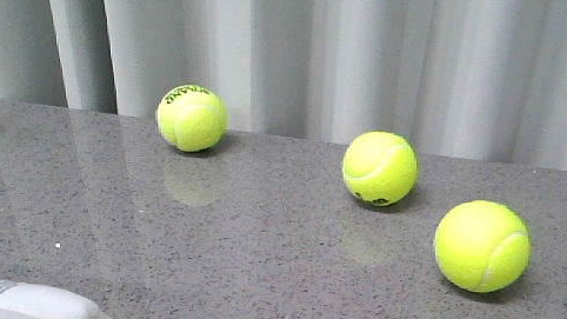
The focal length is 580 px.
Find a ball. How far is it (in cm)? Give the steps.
Pixel: (481, 241)
Endpoints: (434, 246), (529, 246)
Size in the image = 529 - 434 = 95 px
Physical size: about 6.5 cm
Distance = focal length * physical size / size in the image = 580 * 6.5 / 95 = 39.7 cm
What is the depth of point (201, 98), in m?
0.58
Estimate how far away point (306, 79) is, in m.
0.65
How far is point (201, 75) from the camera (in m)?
0.67
